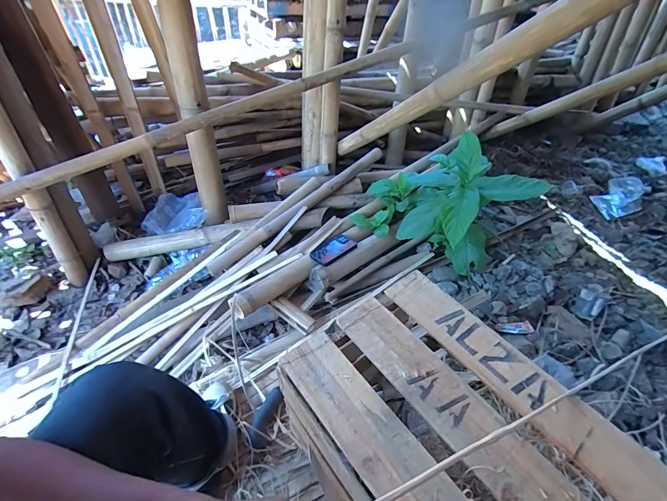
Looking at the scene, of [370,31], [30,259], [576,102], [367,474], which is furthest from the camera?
[370,31]

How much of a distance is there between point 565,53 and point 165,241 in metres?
2.64

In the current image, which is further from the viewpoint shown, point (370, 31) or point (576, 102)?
point (370, 31)

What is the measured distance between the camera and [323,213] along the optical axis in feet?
4.37

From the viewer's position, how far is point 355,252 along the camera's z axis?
1.15 meters

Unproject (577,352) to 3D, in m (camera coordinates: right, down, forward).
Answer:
(0.766, 0.318, 1.059)

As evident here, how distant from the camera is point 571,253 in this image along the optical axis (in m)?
1.36

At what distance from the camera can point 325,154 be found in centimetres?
143.9

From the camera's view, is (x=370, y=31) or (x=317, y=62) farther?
(x=370, y=31)

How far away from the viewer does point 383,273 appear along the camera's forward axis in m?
1.21

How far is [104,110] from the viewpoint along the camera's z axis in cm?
127.4

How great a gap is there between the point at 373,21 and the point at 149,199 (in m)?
2.02

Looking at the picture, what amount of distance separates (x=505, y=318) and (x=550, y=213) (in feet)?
2.14

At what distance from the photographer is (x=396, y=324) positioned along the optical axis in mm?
622

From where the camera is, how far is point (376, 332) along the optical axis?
61.4 centimetres

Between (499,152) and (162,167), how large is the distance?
1733mm

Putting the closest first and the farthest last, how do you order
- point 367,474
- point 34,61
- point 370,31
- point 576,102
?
point 367,474 → point 34,61 → point 576,102 → point 370,31

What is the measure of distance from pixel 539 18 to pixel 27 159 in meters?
1.31

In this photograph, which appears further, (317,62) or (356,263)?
(317,62)

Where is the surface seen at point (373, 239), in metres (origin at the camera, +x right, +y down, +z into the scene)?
(0.142, -0.038, 1.207)

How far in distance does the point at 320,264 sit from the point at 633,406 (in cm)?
96.0

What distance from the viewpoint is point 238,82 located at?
1.46 m

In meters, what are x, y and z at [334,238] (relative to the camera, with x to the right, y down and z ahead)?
(0.003, -0.041, 1.198)
